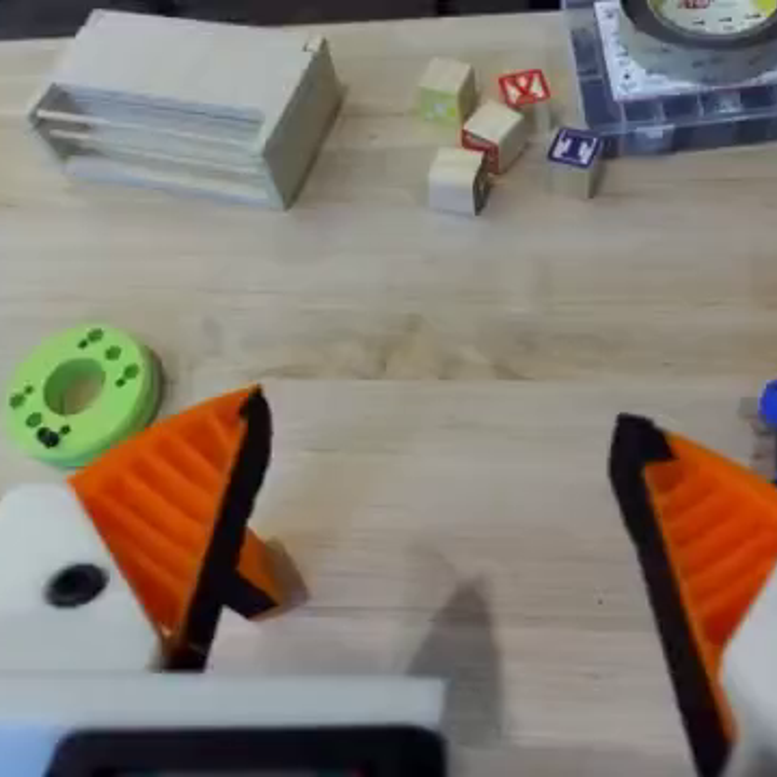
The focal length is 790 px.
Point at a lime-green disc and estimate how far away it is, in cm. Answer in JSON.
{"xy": [83, 398], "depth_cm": 47.7}
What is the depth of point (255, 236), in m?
0.525
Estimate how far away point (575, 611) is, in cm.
38.8
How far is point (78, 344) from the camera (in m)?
0.475
